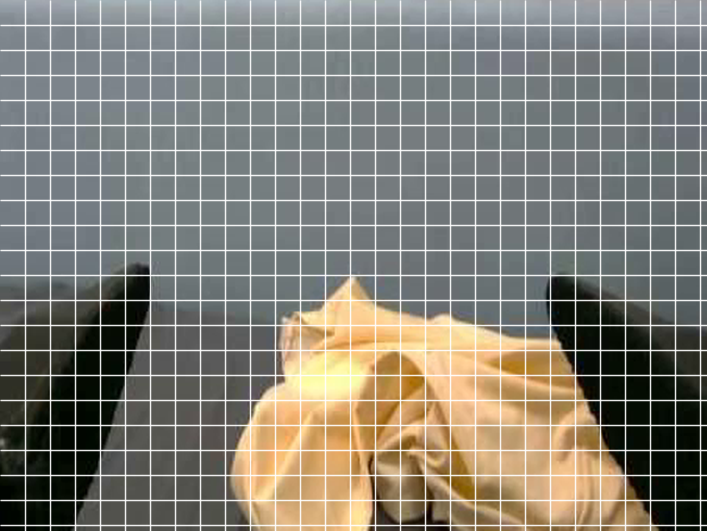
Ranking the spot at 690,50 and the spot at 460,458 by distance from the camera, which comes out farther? the spot at 690,50
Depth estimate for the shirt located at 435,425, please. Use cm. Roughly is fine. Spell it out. thirty-six centimetres
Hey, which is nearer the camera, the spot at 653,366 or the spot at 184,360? the spot at 653,366
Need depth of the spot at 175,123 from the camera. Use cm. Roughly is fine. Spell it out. seventy-three centimetres
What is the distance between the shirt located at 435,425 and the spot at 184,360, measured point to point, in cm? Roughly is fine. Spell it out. thirty-four centimetres
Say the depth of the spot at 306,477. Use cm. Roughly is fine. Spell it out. thirty-six centimetres
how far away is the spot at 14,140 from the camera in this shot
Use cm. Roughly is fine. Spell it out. seventy-five centimetres
